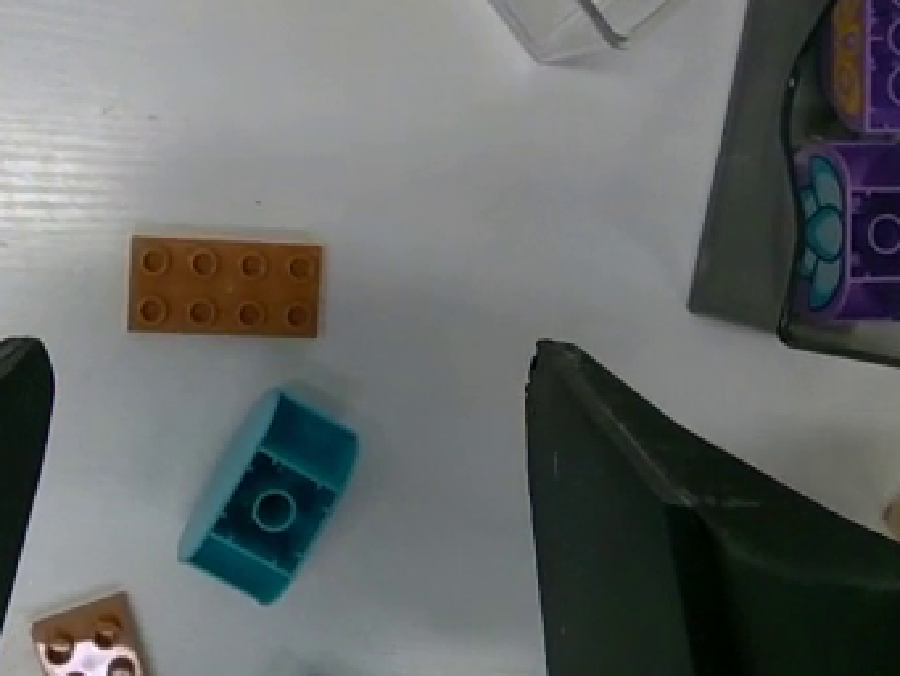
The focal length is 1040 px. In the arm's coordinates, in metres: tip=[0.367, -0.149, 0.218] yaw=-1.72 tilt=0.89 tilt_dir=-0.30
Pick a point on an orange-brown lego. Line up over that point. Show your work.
Orange-brown lego: pixel (188, 283)
Spot straight below the gripper: (180, 300)
Gap right in the picture ≈ 0.003 m
Gap up in the picture ≈ 0.006 m
Picture right, in the arm's axes = (cos(yaw), sin(yaw)) = (cos(-1.72), sin(-1.72)) = (-0.149, -0.989)
Picture up, in the arm's axes = (-sin(yaw), cos(yaw)) = (0.989, -0.149)
Move = gap right · picture right + gap up · picture up = 0.003 · (-0.149, -0.989) + 0.006 · (0.989, -0.149) = (0.005, -0.004) m
Target = tip + move = (0.367, -0.149) + (0.005, -0.004) = (0.372, -0.153) m
Length of the move = √(0.005² + (-0.004)²) = 0.006 m
Lined up to begin with (within 0.02 m)? 0.006 < 0.02, so yes
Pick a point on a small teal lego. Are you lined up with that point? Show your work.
Small teal lego: pixel (283, 473)
Spot straight below the gripper: (180, 300)
Gap right in the picture ≈ 0.030 m
Gap up in the picture ≈ -0.052 m
Picture right, in the arm's axes = (cos(yaw), sin(yaw)) = (cos(-1.72), sin(-1.72)) = (-0.149, -0.989)
Picture up, in the arm's axes = (-sin(yaw), cos(yaw)) = (0.989, -0.149)
Move = gap right · picture right + gap up · picture up = 0.030 · (-0.149, -0.989) + (-0.052) · (0.989, -0.149) = (-0.056, -0.022) m
Target = tip + move = (0.367, -0.149) + (-0.056, -0.022) = (0.311, -0.171) m
Length of the move = √((-0.056)² + (-0.022)²) = 0.060 m
Lined up (within 0.02 m)? 0.060 ≥ 0.02, so no
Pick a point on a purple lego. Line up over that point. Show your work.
Purple lego: pixel (864, 270)
Spot straight below the gripper: (180, 300)
Gap right in the picture ≈ 0.223 m
Gap up in the picture ≈ 0.010 m
Picture right, in the arm's axes = (cos(yaw), sin(yaw)) = (cos(-1.72), sin(-1.72)) = (-0.149, -0.989)
Picture up, in the arm's axes = (-sin(yaw), cos(yaw)) = (0.989, -0.149)
Move = gap right · picture right + gap up · picture up = 0.223 · (-0.149, -0.989) + 0.010 · (0.989, -0.149) = (-0.023, -0.222) m
Target = tip + move = (0.367, -0.149) + (-0.023, -0.222) = (0.344, -0.371) m
Length of the move = √((-0.023)² + (-0.222)²) = 0.223 m
Lined up to begin with (within 0.02 m)? 0.223 ≥ 0.02, so no
